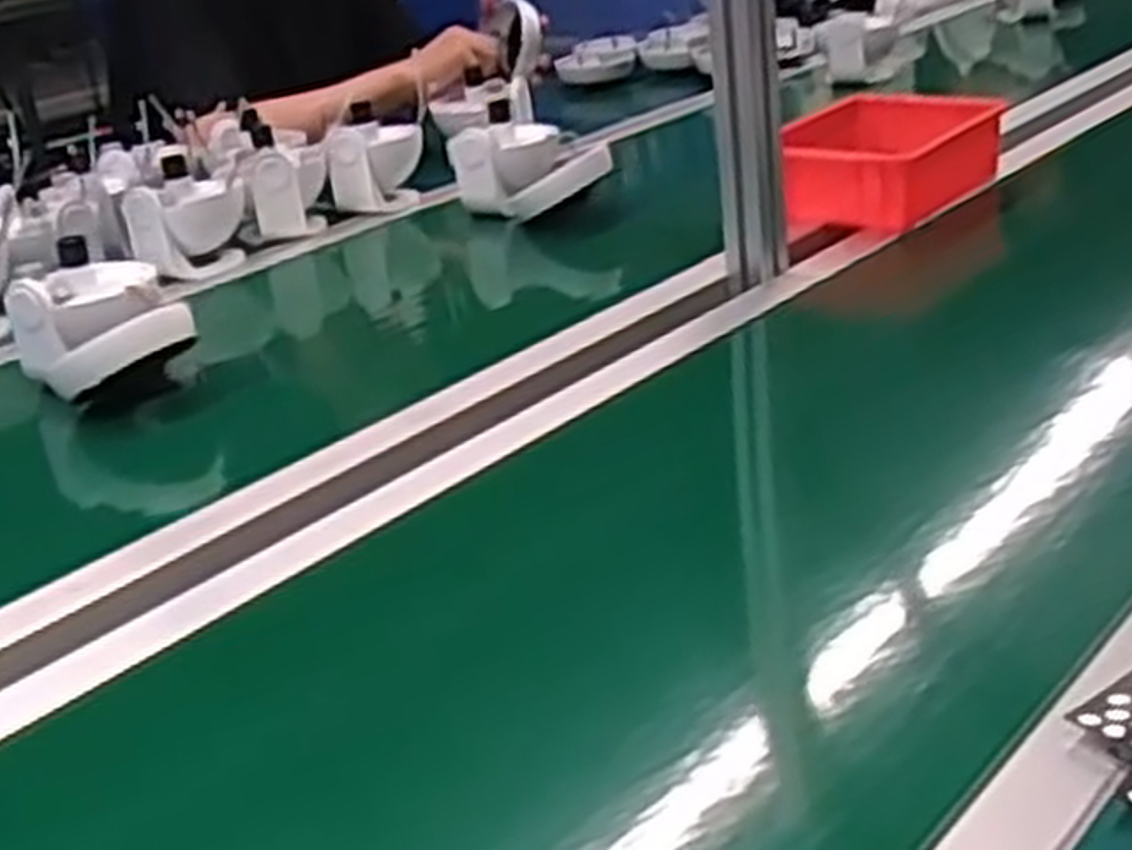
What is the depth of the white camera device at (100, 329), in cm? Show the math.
Edges: (28, 378), (155, 267)
Physical span ≈ 13.3 cm
Apparent span = √((155 − 28)² + (378 − 267)²) = 169 px
Focal length ≈ 1400 px
Depth = focal length × physical span / apparent span = 1400 × 13.3 / 169 = 110.2 cm
